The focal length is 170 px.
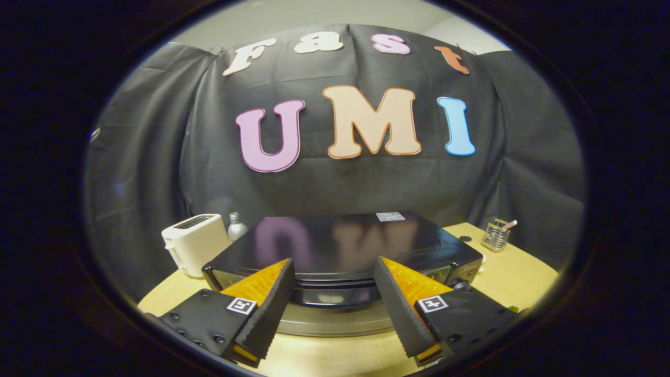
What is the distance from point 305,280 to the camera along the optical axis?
14.0cm

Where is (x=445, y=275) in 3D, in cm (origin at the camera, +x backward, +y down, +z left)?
(-14.0, 9.9, -11.5)

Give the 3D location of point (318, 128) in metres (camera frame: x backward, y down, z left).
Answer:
(-0.563, -0.272, 0.073)

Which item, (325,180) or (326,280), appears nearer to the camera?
(326,280)

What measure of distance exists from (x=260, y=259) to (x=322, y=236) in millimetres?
98

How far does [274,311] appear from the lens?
0.074 meters

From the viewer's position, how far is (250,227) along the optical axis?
0.654 meters

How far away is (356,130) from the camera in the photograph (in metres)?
0.556

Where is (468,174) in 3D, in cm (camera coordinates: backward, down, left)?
(-60.6, -11.0, -57.9)

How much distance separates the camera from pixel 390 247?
0.197 meters

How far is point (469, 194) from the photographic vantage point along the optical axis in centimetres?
62.8

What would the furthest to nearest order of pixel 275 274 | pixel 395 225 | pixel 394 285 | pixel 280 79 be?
1. pixel 280 79
2. pixel 395 225
3. pixel 275 274
4. pixel 394 285

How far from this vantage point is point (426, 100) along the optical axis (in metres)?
0.539

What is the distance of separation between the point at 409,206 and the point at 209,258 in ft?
2.347

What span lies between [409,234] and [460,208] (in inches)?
24.08

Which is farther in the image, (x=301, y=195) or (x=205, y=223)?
(x=301, y=195)

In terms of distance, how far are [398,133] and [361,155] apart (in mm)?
168

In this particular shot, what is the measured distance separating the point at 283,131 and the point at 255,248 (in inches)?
20.46

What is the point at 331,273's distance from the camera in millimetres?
152

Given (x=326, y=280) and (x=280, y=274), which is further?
(x=326, y=280)

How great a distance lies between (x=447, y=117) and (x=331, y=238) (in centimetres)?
72.8

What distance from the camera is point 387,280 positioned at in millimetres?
105

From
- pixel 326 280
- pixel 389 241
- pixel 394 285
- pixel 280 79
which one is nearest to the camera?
pixel 394 285
